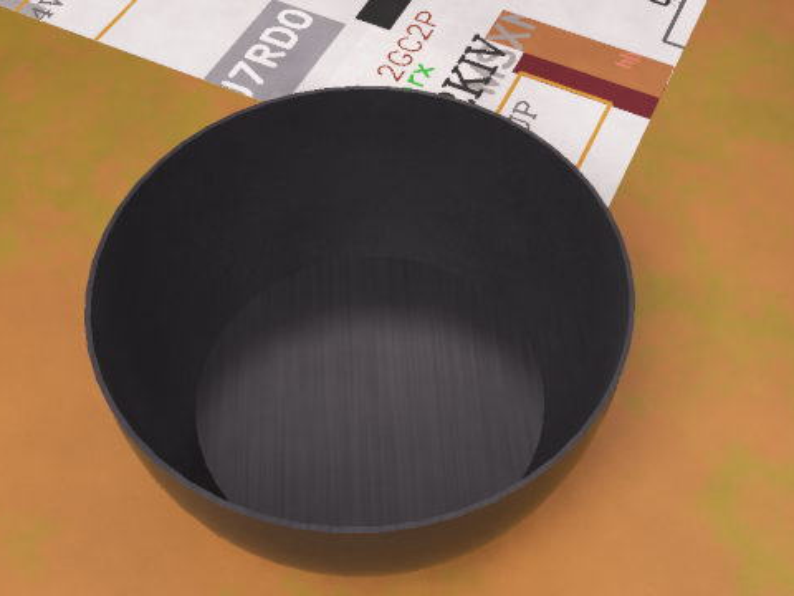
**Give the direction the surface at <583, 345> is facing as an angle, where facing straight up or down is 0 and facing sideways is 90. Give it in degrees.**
About 70°

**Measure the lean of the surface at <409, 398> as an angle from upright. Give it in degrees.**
About 90°

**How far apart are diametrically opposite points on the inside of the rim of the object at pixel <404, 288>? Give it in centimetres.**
About 14.1 cm

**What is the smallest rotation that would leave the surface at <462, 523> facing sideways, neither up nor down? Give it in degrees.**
About 0°

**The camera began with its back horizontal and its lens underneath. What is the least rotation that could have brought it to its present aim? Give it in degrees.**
About 35°

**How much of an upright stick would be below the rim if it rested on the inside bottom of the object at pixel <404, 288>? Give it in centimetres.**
About 6.2 cm

